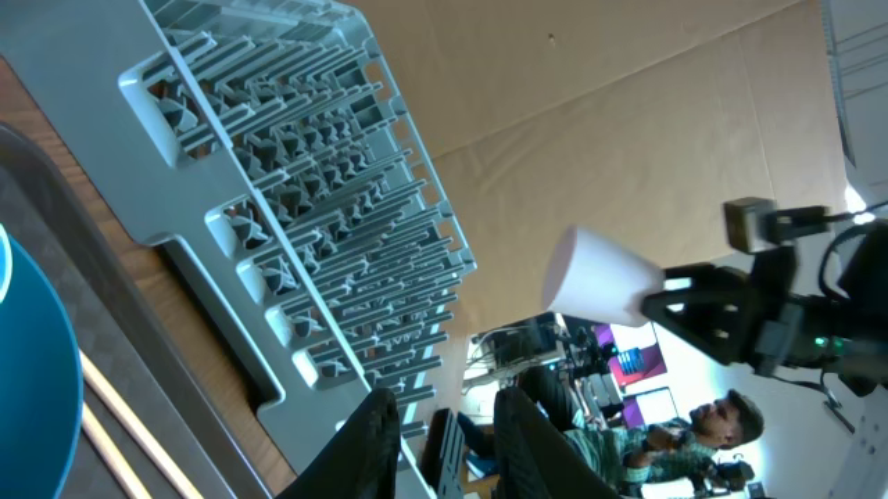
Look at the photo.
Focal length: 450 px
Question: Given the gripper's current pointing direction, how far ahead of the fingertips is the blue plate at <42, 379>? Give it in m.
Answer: 0.086 m

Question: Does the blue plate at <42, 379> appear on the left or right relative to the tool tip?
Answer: left

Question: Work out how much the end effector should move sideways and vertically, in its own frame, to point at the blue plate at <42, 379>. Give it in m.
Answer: 0.184 m to the left and 0.070 m down

